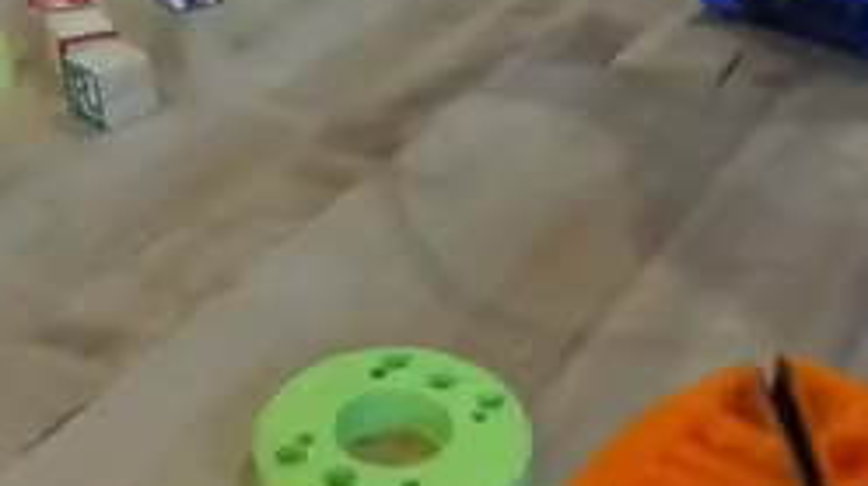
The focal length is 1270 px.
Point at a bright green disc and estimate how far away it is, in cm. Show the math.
Position in the image: (393, 428)
Edges: (253, 456), (530, 456)
Span in pixels = 530 - 253 = 277 px
Real span: about 8.6 cm
Distance from the camera = focal length * real span / span in pixels = 1270 * 8.6 / 277 = 39.4 cm
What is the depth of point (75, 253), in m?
0.518
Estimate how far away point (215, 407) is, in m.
0.443
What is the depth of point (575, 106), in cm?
63.5
